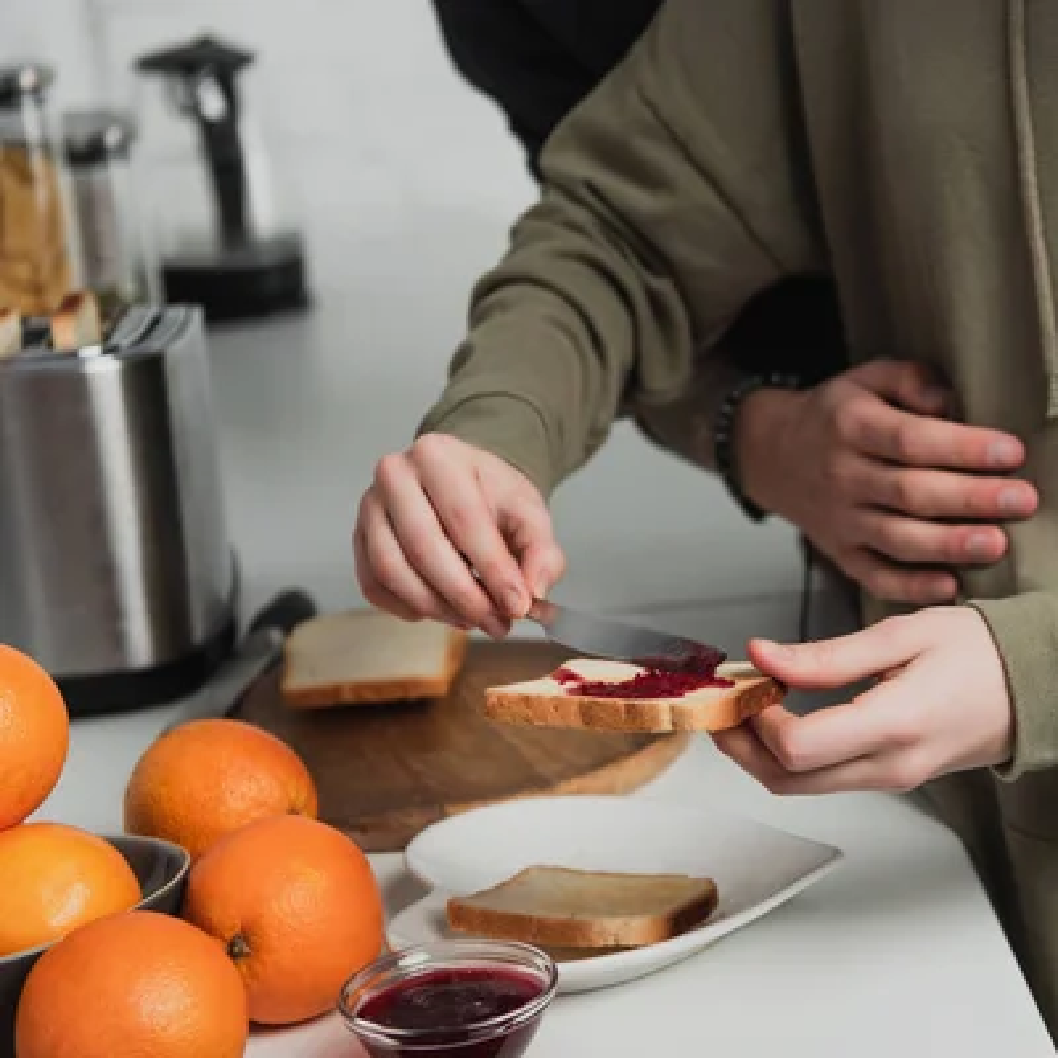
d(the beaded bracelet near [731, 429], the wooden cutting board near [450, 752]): 0.2 metres
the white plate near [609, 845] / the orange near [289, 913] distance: 0.2 metres
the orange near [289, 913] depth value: 1.2 metres
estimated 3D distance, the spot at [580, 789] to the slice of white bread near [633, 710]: 0.2 metres
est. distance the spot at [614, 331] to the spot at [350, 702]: 0.2 metres
